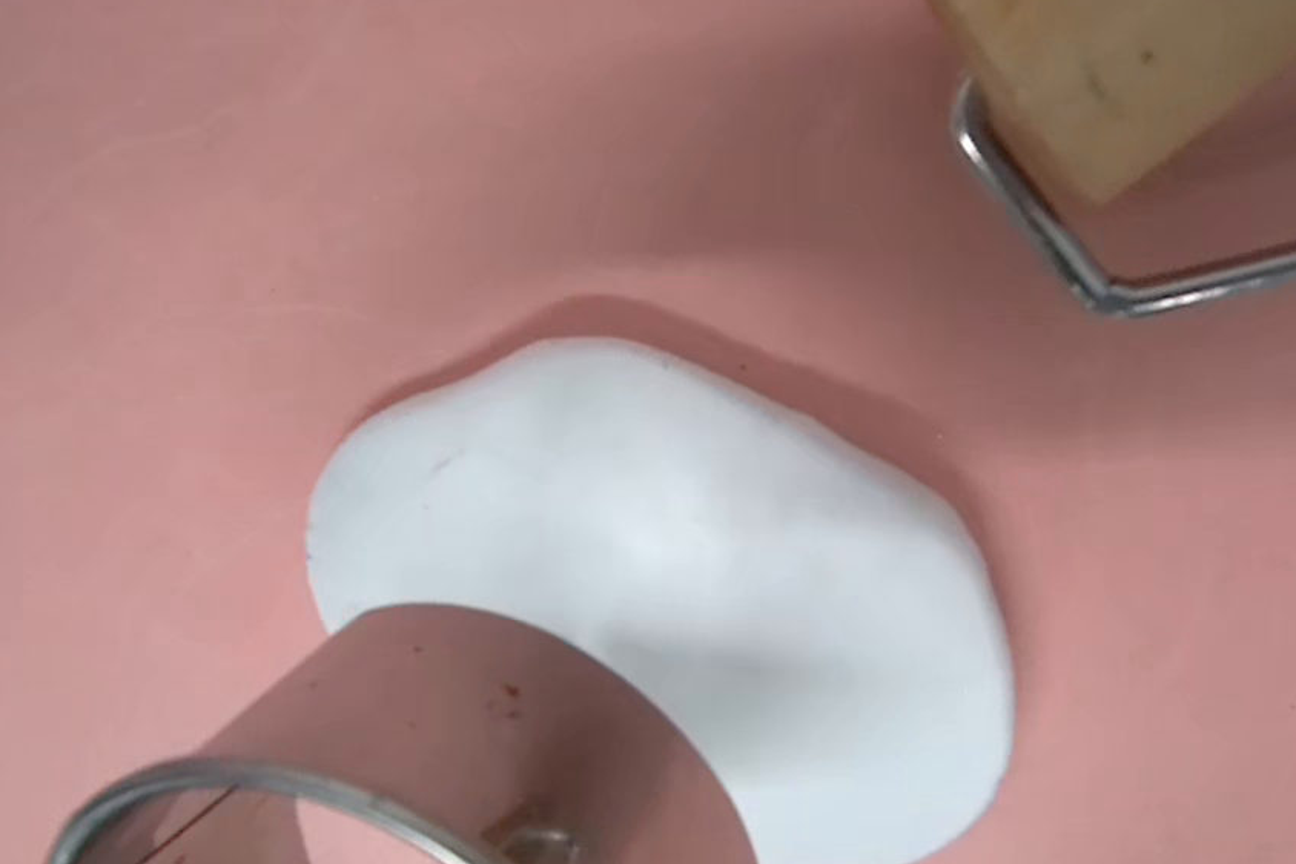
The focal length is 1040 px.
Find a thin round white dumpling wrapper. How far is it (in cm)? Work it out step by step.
Location: (593, 491)
Edges: (377, 414), (1005, 770)
Size in pixels = sqrt((1005 - 377)^2 + (770 - 414)^2) = 722 px
Physical size: about 10.8 cm
Distance = focal length * physical size / size in pixels = 1040 * 10.8 / 722 = 15.6 cm
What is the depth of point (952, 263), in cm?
14.5
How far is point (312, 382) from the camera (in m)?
0.167
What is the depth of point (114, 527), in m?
0.181
